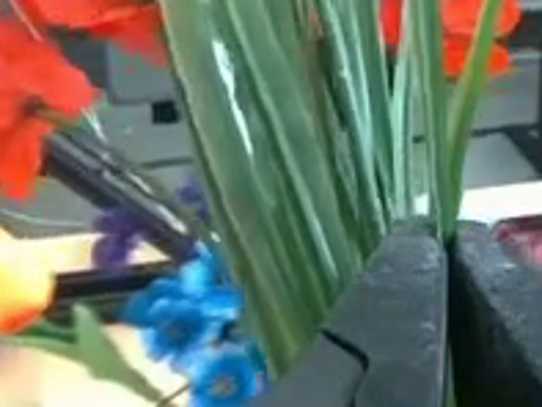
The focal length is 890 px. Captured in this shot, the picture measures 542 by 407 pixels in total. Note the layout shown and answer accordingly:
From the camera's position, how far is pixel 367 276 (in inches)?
3.45

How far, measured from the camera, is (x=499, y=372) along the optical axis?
0.078 m

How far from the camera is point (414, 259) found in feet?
0.300

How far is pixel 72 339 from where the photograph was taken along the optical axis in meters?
0.400

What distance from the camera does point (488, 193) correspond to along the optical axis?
1.041m

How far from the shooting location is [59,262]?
953mm

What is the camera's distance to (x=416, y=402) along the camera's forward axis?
0.064 metres

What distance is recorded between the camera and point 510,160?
303.6 centimetres
